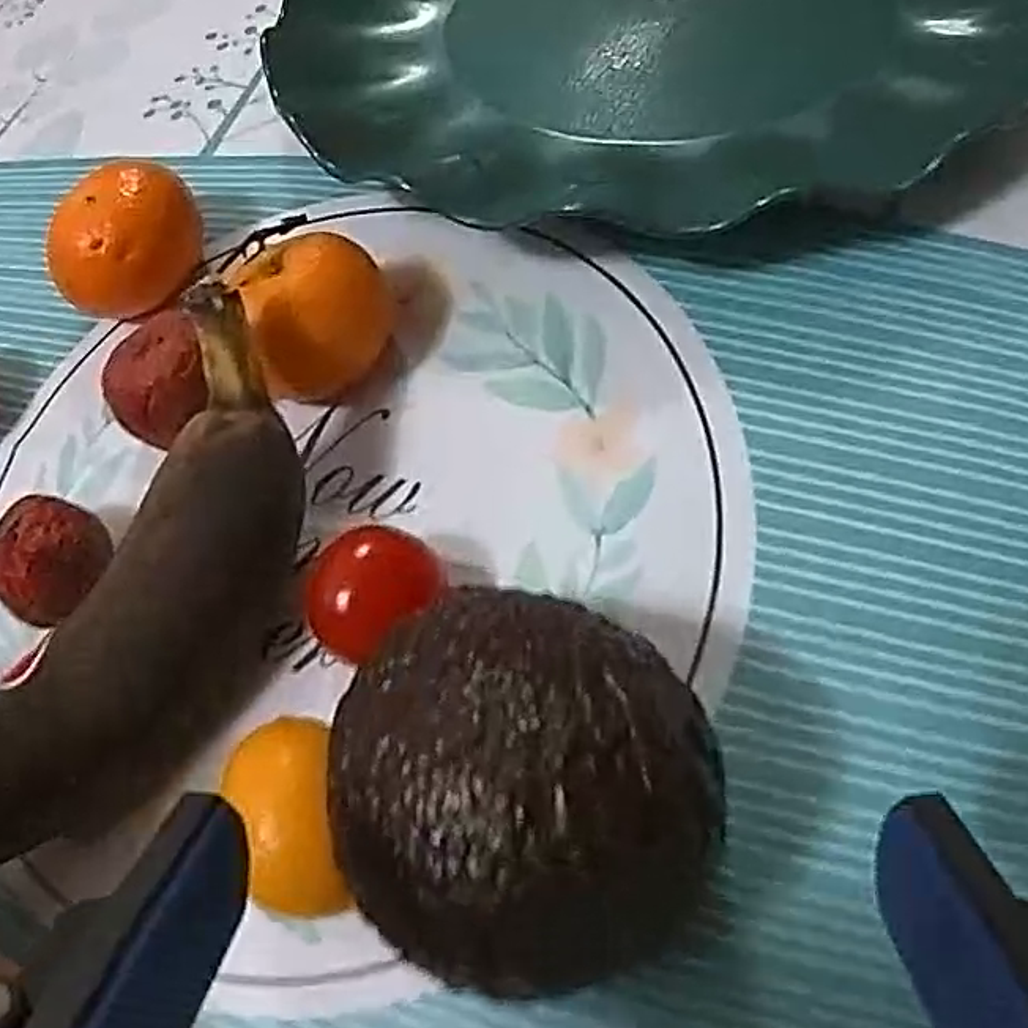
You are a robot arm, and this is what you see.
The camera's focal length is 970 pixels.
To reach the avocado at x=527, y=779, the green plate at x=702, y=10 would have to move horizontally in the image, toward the left.
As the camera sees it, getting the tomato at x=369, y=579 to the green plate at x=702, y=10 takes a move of 7.6 centimetres right, 16.3 centimetres up and 7.7 centimetres forward.
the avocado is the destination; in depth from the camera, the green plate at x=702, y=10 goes closer
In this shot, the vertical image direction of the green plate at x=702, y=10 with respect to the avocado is up.
